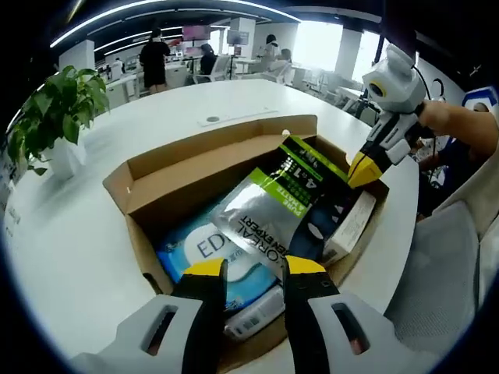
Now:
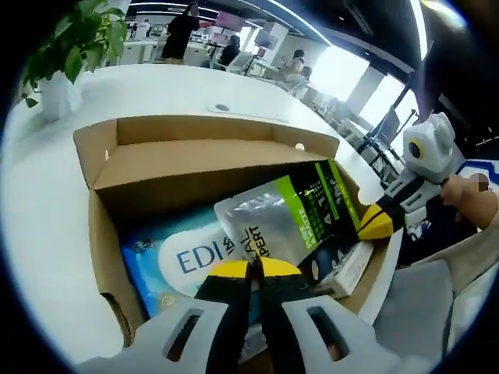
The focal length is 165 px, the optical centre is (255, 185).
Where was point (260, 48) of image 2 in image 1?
[235, 47]
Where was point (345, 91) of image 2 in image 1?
[330, 61]
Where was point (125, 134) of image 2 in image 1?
[136, 170]
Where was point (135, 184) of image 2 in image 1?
[154, 202]
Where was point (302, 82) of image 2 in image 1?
[287, 66]
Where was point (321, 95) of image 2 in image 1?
[310, 72]
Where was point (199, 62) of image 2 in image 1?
[183, 80]
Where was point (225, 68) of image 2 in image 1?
[209, 77]
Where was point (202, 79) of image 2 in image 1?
[188, 97]
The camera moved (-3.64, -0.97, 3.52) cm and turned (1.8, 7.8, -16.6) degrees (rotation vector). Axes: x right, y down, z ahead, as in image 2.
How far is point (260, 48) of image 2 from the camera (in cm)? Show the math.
In image 1: (235, 47)
Lens distortion: too large to triangulate
Depth ≈ 270.9 cm
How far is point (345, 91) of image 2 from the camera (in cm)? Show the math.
In image 1: (330, 61)
Lens distortion: too large to triangulate
Depth ≈ 392.3 cm
